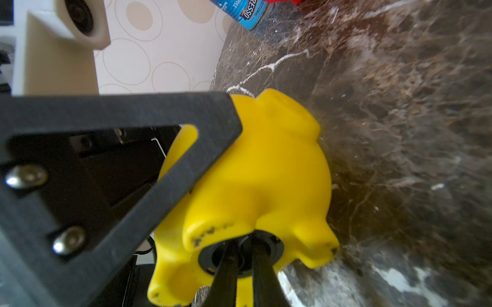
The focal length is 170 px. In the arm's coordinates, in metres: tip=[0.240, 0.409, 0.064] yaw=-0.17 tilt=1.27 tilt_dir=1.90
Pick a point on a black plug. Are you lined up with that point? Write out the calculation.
Black plug: at (210, 259)
Where the gripper would land, going straight down: (245, 250)
Gap right in the picture ≈ 0.003 m
Gap up in the picture ≈ -0.005 m
Picture right, in the arm's axes = (cos(yaw), sin(yaw)) = (cos(-0.17), sin(-0.17)) = (0.986, -0.169)
Picture up, in the arm's axes = (-sin(yaw), cos(yaw)) = (0.169, 0.986)
Move = gap right × picture right + gap up × picture up = 0.003 × (0.986, -0.169) + (-0.005) × (0.169, 0.986) = (0.002, -0.005) m
Goal = tip + move = (0.240, 0.409) + (0.002, -0.005) = (0.242, 0.404) m
Length of the move = √(0.002² + (-0.005)²) = 0.005 m
Lined up (within 0.02 m)? 0.005 < 0.02, so yes
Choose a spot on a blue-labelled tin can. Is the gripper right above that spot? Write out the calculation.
Blue-labelled tin can: at (245, 13)
Where the gripper would land, going straight down: (245, 250)
Gap right in the picture ≈ -0.027 m
Gap up in the picture ≈ 0.335 m
Picture right, in the arm's axes = (cos(yaw), sin(yaw)) = (cos(-0.17), sin(-0.17)) = (0.986, -0.169)
Picture up, in the arm's axes = (-sin(yaw), cos(yaw)) = (0.169, 0.986)
Move = gap right × picture right + gap up × picture up = -0.027 × (0.986, -0.169) + 0.335 × (0.169, 0.986) = (0.030, 0.335) m
Goal = tip + move = (0.240, 0.409) + (0.030, 0.335) = (0.270, 0.744) m
Length of the move = √(0.030² + 0.335²) = 0.336 m
Lined up (within 0.02 m)? 0.336 ≥ 0.02, so no
